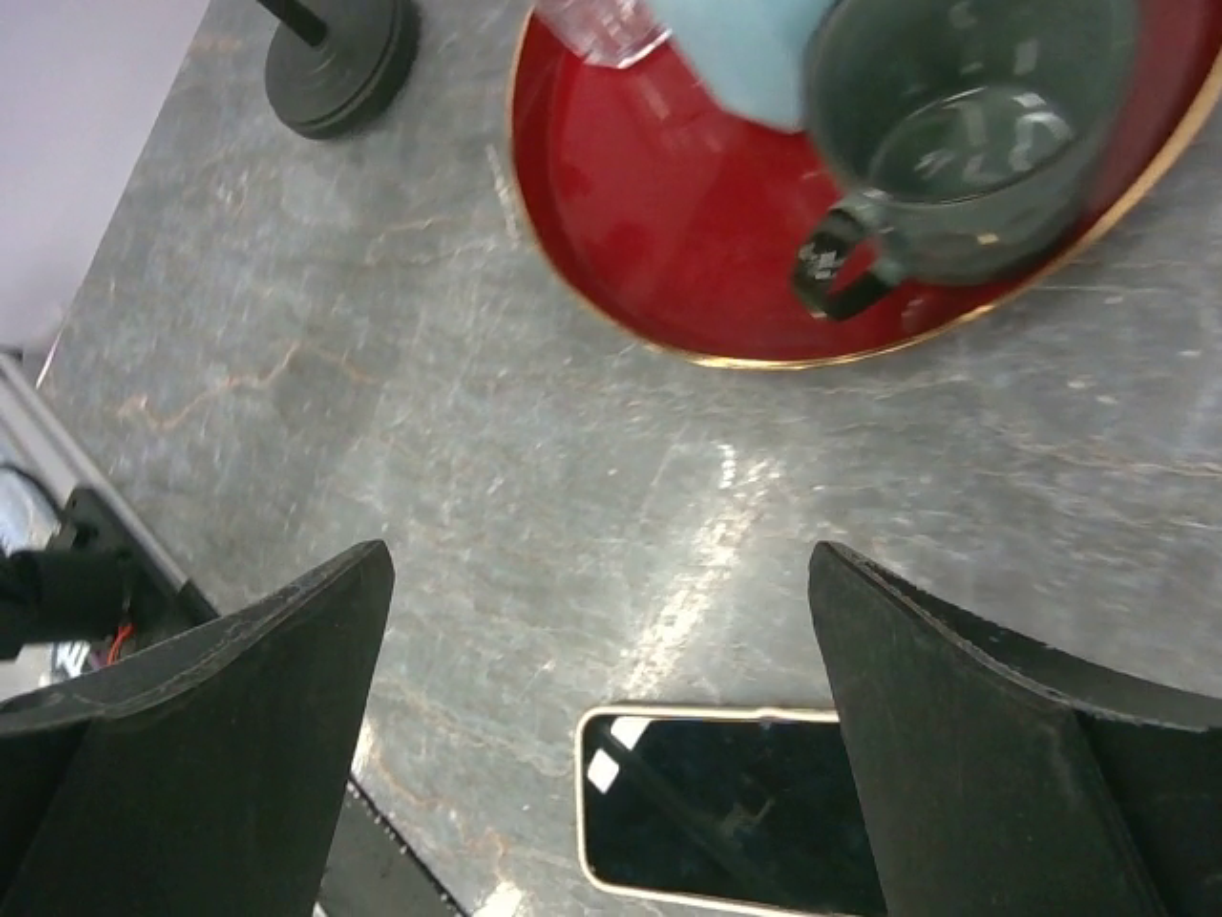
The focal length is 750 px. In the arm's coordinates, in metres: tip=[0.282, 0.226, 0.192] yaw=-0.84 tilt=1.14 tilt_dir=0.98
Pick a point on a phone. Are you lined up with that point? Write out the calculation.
Phone: at (728, 810)
Spot straight below the gripper: (805, 590)
Gap right in the picture ≈ -0.034 m
Gap up in the picture ≈ -0.085 m
Picture right, in the arm's axes = (cos(yaw), sin(yaw)) = (cos(-0.84), sin(-0.84)) = (0.667, -0.745)
Picture up, in the arm's axes = (-sin(yaw), cos(yaw)) = (0.745, 0.667)
Move = gap right × picture right + gap up × picture up = -0.034 × (0.667, -0.745) + (-0.085) × (0.745, 0.667) = (-0.086, -0.031) m
New position = tip + move = (0.282, 0.226) + (-0.086, -0.031) = (0.196, 0.195) m
Distance to move = √((-0.086)² + (-0.031)²) = 0.091 m
Lined up (within 0.02 m)? 0.091 ≥ 0.02, so no
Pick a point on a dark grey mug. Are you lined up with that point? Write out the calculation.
Dark grey mug: at (961, 115)
Spot straight below the gripper: (805, 590)
Gap right in the picture ≈ 0.077 m
Gap up in the picture ≈ 0.176 m
Picture right, in the arm's axes = (cos(yaw), sin(yaw)) = (cos(-0.84), sin(-0.84)) = (0.667, -0.745)
Picture up, in the arm's axes = (-sin(yaw), cos(yaw)) = (0.745, 0.667)
Move = gap right × picture right + gap up × picture up = 0.077 × (0.667, -0.745) + 0.176 × (0.745, 0.667) = (0.182, 0.060) m
New position = tip + move = (0.282, 0.226) + (0.182, 0.060) = (0.464, 0.286) m
Distance to move = √(0.182² + 0.060²) = 0.192 m
Lined up (within 0.02 m)? 0.192 ≥ 0.02, so no
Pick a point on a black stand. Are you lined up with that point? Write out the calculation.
Black stand: at (340, 56)
Spot straight below the gripper: (805, 590)
Gap right in the picture ≈ -0.257 m
Gap up in the picture ≈ 0.332 m
Picture right, in the arm's axes = (cos(yaw), sin(yaw)) = (cos(-0.84), sin(-0.84)) = (0.667, -0.745)
Picture up, in the arm's axes = (-sin(yaw), cos(yaw)) = (0.745, 0.667)
Move = gap right × picture right + gap up × picture up = -0.257 × (0.667, -0.745) + 0.332 × (0.745, 0.667) = (0.076, 0.413) m
New position = tip + move = (0.282, 0.226) + (0.076, 0.413) = (0.358, 0.639) m
Distance to move = √(0.076² + 0.413²) = 0.420 m
Lined up (within 0.02 m)? 0.420 ≥ 0.02, so no
